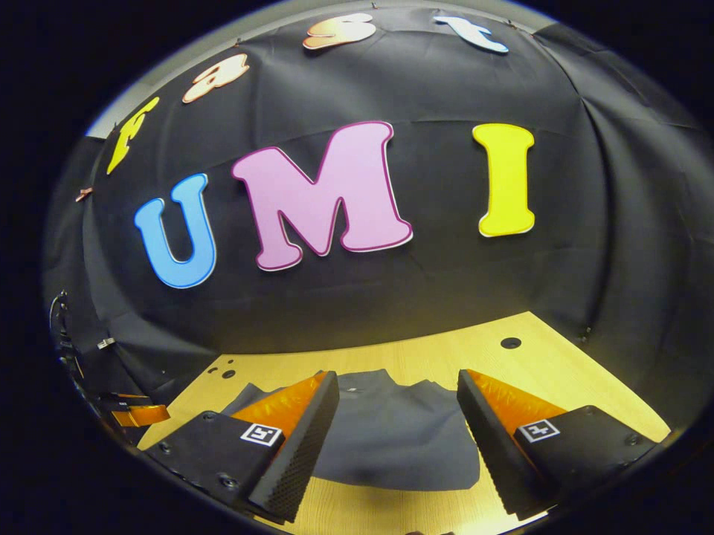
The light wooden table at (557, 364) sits 33.9cm from the camera.
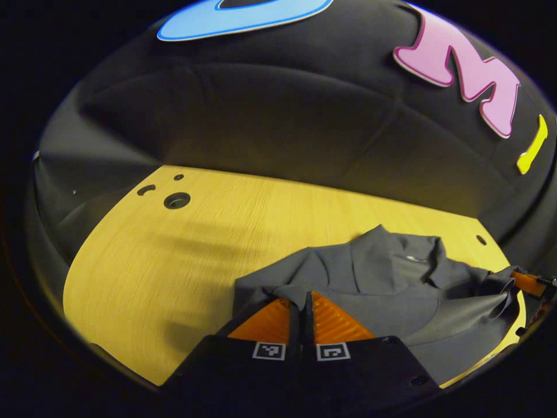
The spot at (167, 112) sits 26.6cm from the camera.
